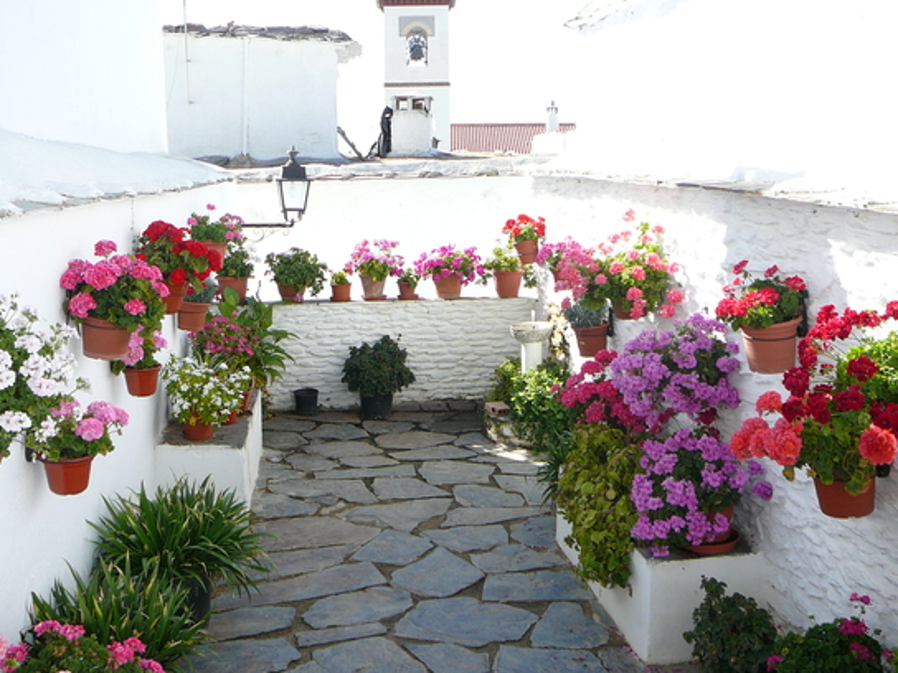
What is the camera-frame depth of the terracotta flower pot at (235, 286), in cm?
993.0
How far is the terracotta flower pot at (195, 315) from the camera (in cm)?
702.0
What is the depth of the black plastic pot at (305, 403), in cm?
1053.9
